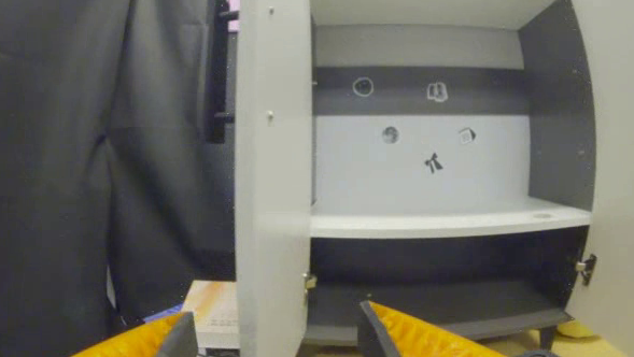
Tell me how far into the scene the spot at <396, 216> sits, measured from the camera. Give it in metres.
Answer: approx. 0.612 meters
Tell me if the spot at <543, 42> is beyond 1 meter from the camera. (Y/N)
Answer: N
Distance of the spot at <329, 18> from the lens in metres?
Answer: approx. 0.683 meters
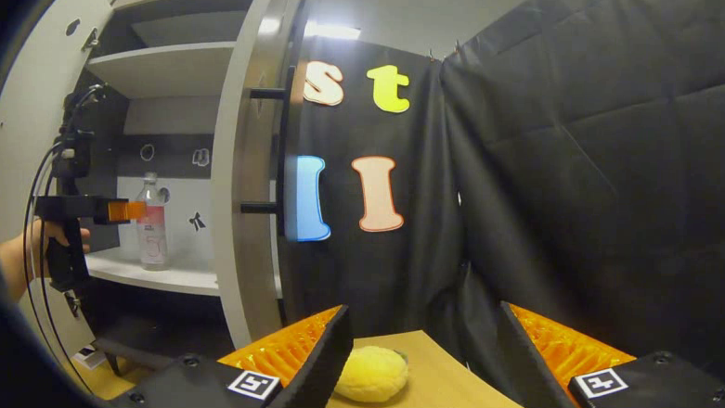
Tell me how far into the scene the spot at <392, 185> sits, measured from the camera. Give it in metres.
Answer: approx. 1.079 meters
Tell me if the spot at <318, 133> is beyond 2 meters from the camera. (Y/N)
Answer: N
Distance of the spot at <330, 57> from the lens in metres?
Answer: approx. 1.074 meters
